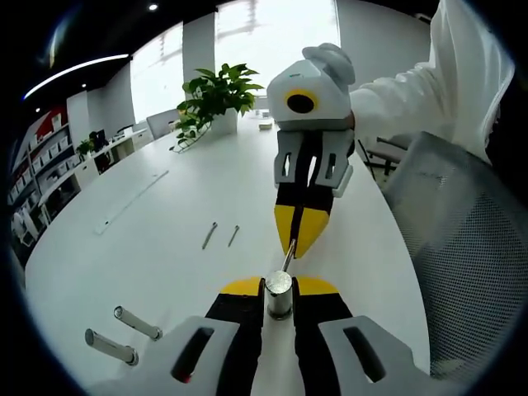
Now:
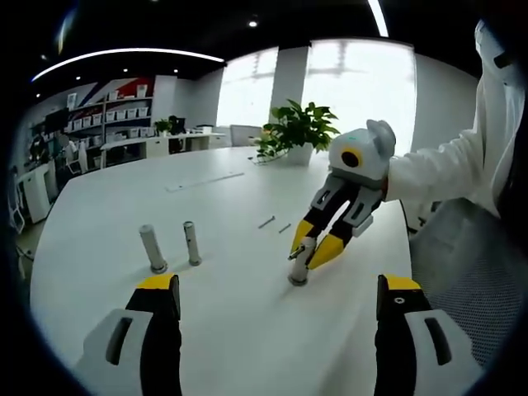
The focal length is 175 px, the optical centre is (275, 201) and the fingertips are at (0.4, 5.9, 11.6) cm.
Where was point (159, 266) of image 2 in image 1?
[130, 359]
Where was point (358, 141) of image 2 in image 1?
[304, 76]
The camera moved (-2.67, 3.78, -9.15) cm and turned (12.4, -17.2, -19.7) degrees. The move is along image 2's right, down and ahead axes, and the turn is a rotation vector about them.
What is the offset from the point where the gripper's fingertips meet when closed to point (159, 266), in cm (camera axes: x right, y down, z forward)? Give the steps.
In image 1: (130, 359)
Lens distortion: too large to triangulate
Depth ≈ 18.2 cm
Right of the camera ≈ -15.3 cm
Down from the camera ≈ 8.6 cm
From the fingertips = (right, down, depth) - fingertips = (-15.3, 8.6, 18.2) - (0.4, 5.9, 11.6) = (-15.7, 2.7, 6.6) cm
Between the fingers? no
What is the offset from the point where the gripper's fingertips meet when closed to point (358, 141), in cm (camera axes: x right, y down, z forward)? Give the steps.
In image 1: (304, 76)
Lens distortion: too large to triangulate
Depth ≈ 17.4 cm
Right of the camera ≈ 9.3 cm
Down from the camera ≈ -6.8 cm
From the fingertips = (right, down, depth) - fingertips = (9.3, -6.8, 17.4) - (0.4, 5.9, 11.6) = (8.9, -12.7, 5.8) cm
Between the fingers? no
